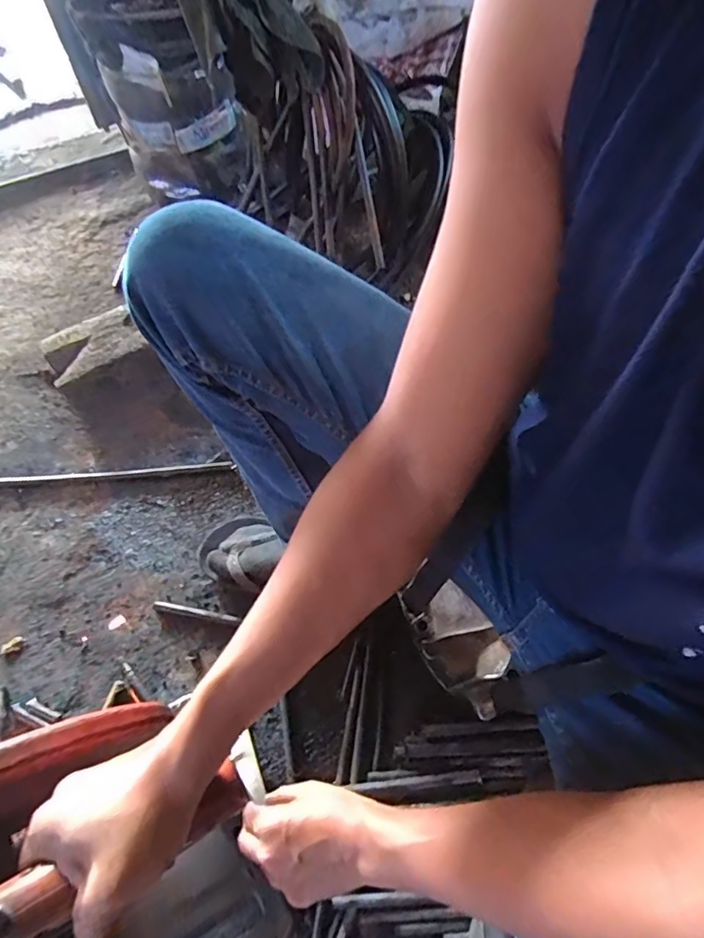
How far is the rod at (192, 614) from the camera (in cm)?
68.9
